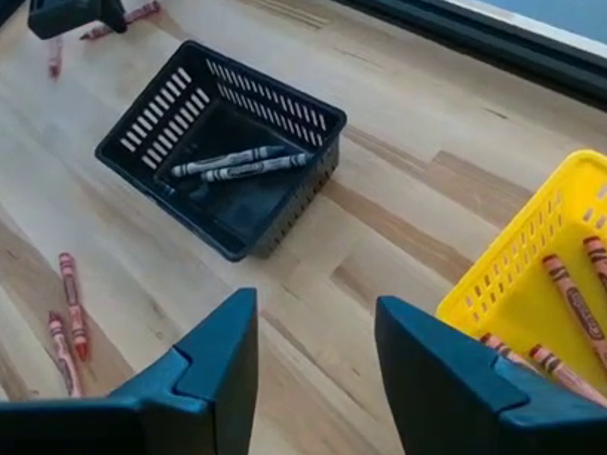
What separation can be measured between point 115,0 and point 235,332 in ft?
1.508

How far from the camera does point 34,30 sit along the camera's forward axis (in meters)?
0.370

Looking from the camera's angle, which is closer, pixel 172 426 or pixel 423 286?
pixel 172 426

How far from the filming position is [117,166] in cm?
33.0

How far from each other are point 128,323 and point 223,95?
0.629 feet

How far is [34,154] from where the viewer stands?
1.463 ft

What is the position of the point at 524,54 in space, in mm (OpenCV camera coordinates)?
(141, -111, 312)

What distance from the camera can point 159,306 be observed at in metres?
0.344

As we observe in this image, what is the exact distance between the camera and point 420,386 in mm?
82

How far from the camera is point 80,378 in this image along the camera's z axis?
0.341 meters

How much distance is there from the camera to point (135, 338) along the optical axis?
0.340 m

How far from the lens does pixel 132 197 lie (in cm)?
38.9

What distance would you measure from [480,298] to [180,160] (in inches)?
9.74

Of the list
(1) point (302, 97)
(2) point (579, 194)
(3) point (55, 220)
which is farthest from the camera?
(3) point (55, 220)

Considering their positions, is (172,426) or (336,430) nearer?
(172,426)

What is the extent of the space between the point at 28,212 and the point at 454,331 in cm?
43.2

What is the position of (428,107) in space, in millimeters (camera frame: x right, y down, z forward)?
(86, -83, 337)

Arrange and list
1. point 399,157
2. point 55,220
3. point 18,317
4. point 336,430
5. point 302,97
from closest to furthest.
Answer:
point 336,430 → point 302,97 → point 399,157 → point 18,317 → point 55,220

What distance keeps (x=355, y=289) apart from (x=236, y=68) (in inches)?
6.74

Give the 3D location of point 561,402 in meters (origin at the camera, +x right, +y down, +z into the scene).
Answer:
(0.033, 0.023, 0.063)

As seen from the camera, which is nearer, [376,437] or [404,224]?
[376,437]

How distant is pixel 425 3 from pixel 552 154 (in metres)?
0.146

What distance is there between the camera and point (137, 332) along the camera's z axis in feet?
1.120
